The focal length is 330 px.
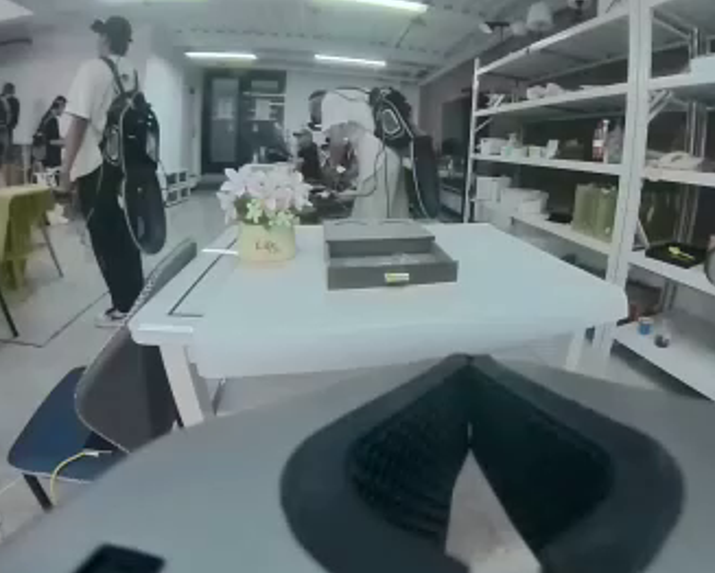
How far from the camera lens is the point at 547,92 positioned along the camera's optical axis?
1.676m

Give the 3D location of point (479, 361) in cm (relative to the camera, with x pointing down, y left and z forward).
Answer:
(2.6, -3.9, 10.6)

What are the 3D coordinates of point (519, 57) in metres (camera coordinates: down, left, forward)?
(-1.698, -1.147, 1.861)

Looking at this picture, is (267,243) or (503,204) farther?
(503,204)

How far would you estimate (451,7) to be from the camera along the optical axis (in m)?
2.841

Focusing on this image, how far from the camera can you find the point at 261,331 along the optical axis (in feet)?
1.500

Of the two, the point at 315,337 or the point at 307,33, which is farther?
the point at 307,33

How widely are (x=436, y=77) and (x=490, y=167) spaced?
2441mm

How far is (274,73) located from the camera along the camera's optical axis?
461.6cm

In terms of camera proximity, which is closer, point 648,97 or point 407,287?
point 407,287

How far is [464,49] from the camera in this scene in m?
3.614

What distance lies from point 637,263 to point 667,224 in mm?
466

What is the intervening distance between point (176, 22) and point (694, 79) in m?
5.802

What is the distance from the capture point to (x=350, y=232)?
2.416 feet

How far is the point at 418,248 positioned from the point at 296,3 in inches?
164.42

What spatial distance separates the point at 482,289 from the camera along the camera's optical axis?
1.833 ft

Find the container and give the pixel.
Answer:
[390,261]

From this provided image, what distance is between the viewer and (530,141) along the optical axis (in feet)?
8.313
